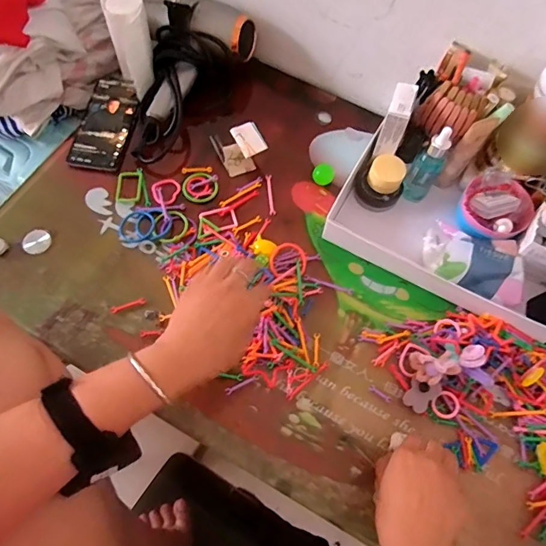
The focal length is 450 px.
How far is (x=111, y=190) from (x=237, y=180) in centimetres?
17.0

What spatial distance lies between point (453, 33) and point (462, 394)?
424mm

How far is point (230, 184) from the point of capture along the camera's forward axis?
2.002 ft

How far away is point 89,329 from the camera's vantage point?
526 mm

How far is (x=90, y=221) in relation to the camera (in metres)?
0.580

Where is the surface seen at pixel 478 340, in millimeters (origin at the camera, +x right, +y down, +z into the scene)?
(238, 77, 515)

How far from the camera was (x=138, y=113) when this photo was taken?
63.8 cm

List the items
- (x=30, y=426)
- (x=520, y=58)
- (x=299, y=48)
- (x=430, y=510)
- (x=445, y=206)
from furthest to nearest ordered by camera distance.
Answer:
(x=299, y=48) > (x=445, y=206) > (x=520, y=58) > (x=430, y=510) > (x=30, y=426)

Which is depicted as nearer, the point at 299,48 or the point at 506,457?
the point at 506,457

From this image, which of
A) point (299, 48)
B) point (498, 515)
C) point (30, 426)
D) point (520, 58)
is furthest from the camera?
point (299, 48)

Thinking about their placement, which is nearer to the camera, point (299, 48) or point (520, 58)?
point (520, 58)

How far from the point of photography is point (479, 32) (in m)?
0.519

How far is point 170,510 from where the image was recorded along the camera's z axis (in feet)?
2.278

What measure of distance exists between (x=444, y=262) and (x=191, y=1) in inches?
19.24

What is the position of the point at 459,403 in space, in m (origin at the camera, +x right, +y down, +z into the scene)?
(0.208, 0.146, 0.499)

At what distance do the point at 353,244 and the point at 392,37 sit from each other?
0.889 feet

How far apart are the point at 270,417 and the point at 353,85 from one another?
48.8cm

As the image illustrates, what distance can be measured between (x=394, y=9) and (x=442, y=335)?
398mm

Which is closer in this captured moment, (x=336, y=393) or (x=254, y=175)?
(x=336, y=393)

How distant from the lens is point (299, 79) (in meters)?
0.701

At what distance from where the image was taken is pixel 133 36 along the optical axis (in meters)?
0.583

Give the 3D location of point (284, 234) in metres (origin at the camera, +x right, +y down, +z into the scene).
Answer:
(0.015, -0.050, 0.584)

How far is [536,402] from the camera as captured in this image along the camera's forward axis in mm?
501
